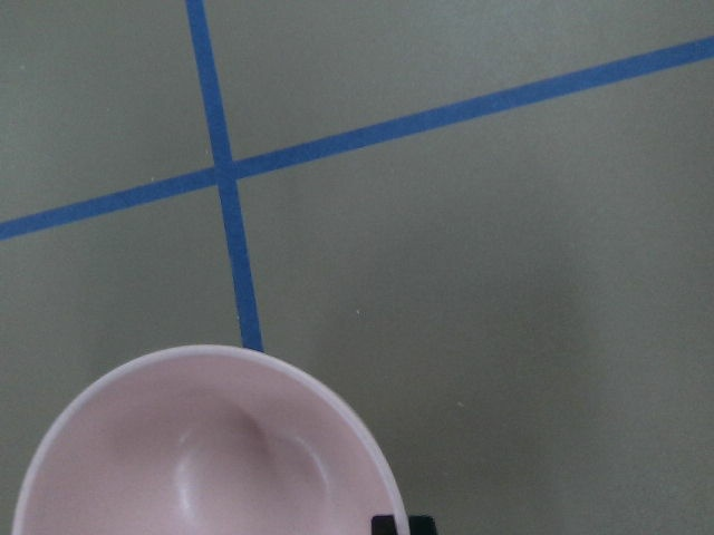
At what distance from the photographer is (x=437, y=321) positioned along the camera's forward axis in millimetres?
231

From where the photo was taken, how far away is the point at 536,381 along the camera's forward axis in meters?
0.220

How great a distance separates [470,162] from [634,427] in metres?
0.133

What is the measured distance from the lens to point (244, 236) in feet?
0.830

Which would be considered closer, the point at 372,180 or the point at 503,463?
the point at 503,463

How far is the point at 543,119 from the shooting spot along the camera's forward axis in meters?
0.234

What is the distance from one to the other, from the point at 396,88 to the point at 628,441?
0.614ft

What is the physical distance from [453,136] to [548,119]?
43 millimetres

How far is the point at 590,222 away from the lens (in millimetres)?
225

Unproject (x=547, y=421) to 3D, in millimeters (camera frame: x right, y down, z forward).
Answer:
(80, 66, 217)

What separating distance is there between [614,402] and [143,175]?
24.7 centimetres

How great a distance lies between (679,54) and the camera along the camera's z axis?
22.7 cm

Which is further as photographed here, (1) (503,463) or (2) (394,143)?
(2) (394,143)

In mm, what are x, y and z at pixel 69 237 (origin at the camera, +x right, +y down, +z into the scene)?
(-151, -15, 271)

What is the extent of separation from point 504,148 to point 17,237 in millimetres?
257

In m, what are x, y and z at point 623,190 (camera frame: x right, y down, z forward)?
(0.116, -0.033, 0.224)

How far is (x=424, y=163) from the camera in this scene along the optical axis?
24.2cm

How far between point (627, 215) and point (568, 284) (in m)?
0.039

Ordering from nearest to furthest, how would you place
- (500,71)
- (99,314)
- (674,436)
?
1. (674,436)
2. (500,71)
3. (99,314)

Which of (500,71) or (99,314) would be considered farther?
(99,314)

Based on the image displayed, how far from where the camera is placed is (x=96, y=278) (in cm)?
26.5

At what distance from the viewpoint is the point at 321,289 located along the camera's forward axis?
0.243 metres

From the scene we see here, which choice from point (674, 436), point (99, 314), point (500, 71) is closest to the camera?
point (674, 436)
